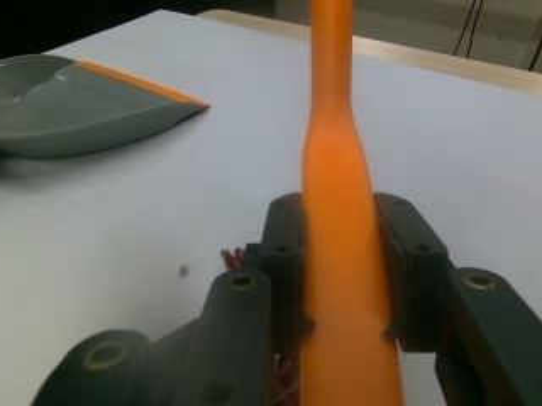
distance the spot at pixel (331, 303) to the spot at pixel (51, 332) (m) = 0.153
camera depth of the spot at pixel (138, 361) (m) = 0.059
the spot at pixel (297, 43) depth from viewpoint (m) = 0.410
